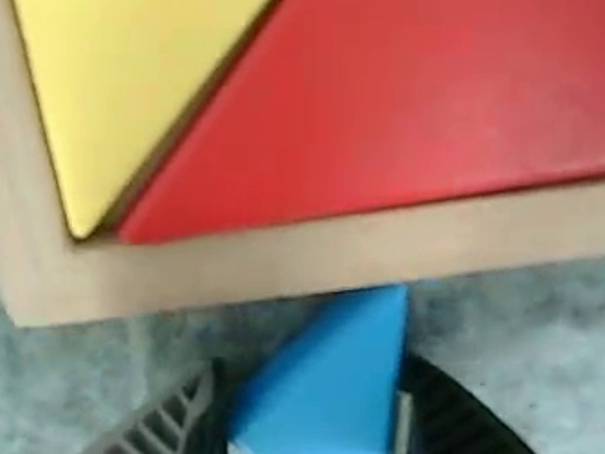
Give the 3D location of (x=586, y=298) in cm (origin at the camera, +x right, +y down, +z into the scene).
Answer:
(4.2, 1.0, 11.8)

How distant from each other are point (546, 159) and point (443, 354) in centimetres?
3.5

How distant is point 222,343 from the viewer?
0.119 metres

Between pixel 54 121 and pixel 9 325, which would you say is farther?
pixel 9 325

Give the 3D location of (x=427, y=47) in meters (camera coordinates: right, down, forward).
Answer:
(0.014, -0.020, 0.095)

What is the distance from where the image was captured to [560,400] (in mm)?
125

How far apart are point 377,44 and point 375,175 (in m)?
0.016

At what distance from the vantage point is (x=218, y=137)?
0.097m

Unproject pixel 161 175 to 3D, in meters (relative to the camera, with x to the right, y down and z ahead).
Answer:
(-0.017, -0.006, 0.098)

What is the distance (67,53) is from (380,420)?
63mm

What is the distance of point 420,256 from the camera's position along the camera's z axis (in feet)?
0.345

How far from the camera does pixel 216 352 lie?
0.391 ft

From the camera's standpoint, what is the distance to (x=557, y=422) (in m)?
0.126

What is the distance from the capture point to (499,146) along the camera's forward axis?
10.0 centimetres

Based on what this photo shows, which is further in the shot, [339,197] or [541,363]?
[541,363]

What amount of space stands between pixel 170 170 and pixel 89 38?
0.017 meters

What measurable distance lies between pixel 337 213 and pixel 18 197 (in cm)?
3.9

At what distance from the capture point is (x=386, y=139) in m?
0.098

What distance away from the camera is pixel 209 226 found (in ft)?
0.331

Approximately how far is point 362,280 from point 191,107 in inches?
1.21

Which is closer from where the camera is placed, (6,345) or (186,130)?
(186,130)
